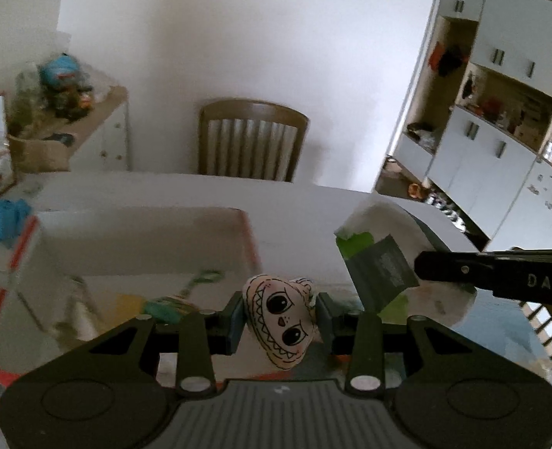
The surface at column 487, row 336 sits 38.4 centimeters from the camera.
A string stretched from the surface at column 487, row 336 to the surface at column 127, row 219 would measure 59.4 centimeters.
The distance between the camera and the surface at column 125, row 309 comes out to 28.3 centimeters.
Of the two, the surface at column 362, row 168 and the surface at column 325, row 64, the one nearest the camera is the surface at column 325, row 64.
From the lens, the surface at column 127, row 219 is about 31.8 centimeters away.
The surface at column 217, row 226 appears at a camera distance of 35.5 centimeters.
